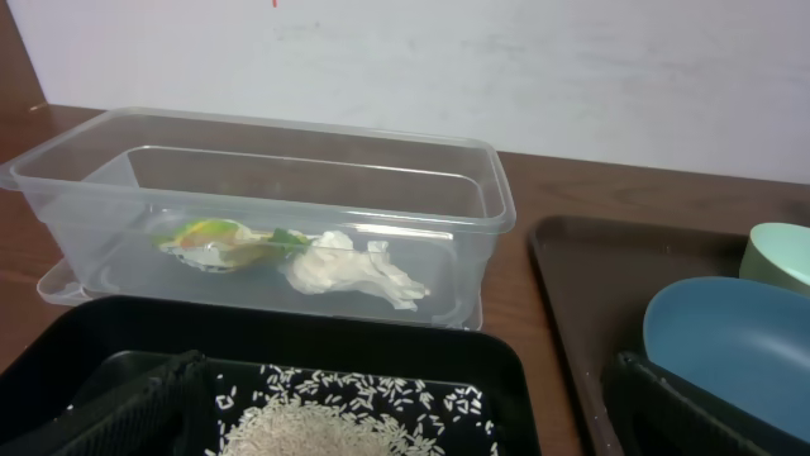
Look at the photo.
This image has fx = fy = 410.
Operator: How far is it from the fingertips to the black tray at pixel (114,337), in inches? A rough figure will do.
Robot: About 10 in
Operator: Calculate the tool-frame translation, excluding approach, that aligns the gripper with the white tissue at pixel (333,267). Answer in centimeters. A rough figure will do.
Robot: 5 cm to the left, 8 cm down
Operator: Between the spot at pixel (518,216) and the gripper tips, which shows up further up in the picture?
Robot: The spot at pixel (518,216)
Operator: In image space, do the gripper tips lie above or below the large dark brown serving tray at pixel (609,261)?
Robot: Below
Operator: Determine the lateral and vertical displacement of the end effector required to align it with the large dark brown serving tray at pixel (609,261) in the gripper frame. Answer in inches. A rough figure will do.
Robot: 7 in to the right, 5 in down
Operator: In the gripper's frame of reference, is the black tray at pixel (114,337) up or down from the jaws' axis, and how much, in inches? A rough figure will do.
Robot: 4 in down
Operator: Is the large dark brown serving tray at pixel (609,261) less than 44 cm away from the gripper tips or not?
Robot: Yes
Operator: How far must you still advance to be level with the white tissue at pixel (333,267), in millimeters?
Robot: About 172 mm
